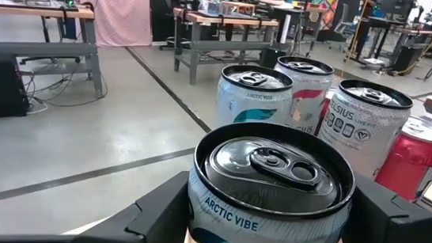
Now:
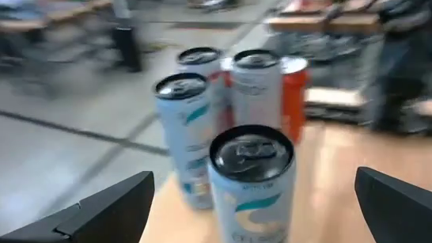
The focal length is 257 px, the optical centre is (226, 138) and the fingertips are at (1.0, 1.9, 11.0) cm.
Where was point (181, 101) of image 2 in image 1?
[242, 90]
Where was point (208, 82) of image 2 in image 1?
[289, 87]
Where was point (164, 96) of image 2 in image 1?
[230, 77]
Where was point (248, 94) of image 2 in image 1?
[338, 131]
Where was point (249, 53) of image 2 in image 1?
[368, 85]
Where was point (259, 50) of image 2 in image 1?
[385, 88]
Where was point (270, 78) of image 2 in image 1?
[380, 126]
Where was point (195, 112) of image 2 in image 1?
[253, 110]
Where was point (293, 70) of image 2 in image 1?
[425, 138]
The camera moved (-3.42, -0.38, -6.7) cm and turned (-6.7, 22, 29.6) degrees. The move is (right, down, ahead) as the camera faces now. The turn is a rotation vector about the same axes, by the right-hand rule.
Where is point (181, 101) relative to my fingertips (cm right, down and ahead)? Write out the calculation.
In image 1: (242, 90)
Lens distortion: small
With the camera's turn undone = (242, 90) rotated by (6.7, -22, -29.6) degrees = (106, 80)
Disparity in x = 106 − 181 = -75 px
Pixels from centre = 106 − 226 = -120 px
Depth = (focal length × move right − pixels from centre × move ahead) / disparity = (257 × (-3.42) − (-120) × (-6.7)) / (-75) = (-878.94 − 804) / (-75) = -1682.94 / (-75) = 22.4 cm
Right of the camera = (x − centre x) × depth / focal length = (181 − 226) × 22.4 / 257 = -3.9 cm
Down from the camera = (y − centre y) × depth / focal length = (101 − 138) × 22.4 / 257 = -3.2 cm
Offset = (right, down, depth) − fingertips = (-3.9, -3.2, 22.4) − (1.0, 1.9, 11.0) = (-4.9, -5.1, 11.4) cm
Between the fingers? no
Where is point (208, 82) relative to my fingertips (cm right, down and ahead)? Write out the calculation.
In image 1: (289, 87)
Lens distortion: small
With the camera's turn undone = (289, 87) rotated by (6.7, -22, -29.6) degrees = (151, 56)
Disparity in x = 151 − 208 = -57 px
Pixels from centre = 151 − 226 = -75 px
Depth = (focal length × move right − pixels from centre × move ahead) / disparity = (257 × (-3.42) − (-75) × (-6.7)) / (-57) = (-878.94 − 502.5) / (-57) = -1381.44 / (-57) = 24.2 cm
Right of the camera = (x − centre x) × depth / focal length = (208 − 226) × 24.2 / 257 = -1.7 cm
Down from the camera = (y − centre y) × depth / focal length = (82 − 138) × 24.2 / 257 = -5.3 cm
Offset = (right, down, depth) − fingertips = (-1.7, -5.3, 24.2) − (1.0, 1.9, 11.0) = (-2.7, -7.2, 13.2) cm
Between the fingers? no
